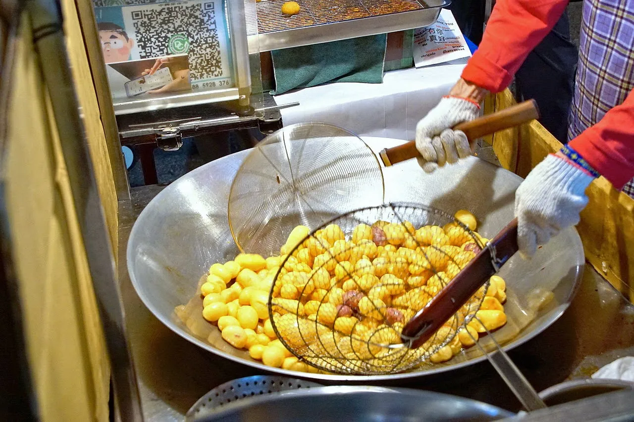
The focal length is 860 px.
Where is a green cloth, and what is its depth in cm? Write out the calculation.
Pixel: (330, 63)
Edge pixels: (274, 71), (385, 55)
Size in pixels = √((385 − 274)² + (71 − 55)²) = 112 px
Physical size ≈ 26.1 cm
Distance from the camera = focal length × physical size / size in pixels = 860 × 26.1 / 112 = 200.4 cm
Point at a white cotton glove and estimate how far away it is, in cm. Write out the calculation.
Pixel: (549, 201)
Edge pixels: (520, 252), (570, 164)
Size in pixels = √((570 − 520)² + (252 − 164)²) = 101 px
Physical size ≈ 15.1 cm
Distance from the camera = focal length × physical size / size in pixels = 860 × 15.1 / 101 = 128.6 cm
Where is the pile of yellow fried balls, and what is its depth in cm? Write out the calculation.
Pixel: (350, 294)
Edge pixels: (203, 311), (502, 279)
Size in pixels = √((502 − 203)² + (311 − 279)²) = 301 px
Physical size ≈ 46.3 cm
Distance from the camera = focal length × physical size / size in pixels = 860 × 46.3 / 301 = 132.3 cm
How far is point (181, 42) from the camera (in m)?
1.667
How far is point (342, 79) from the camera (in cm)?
204.8
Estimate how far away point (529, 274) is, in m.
1.362
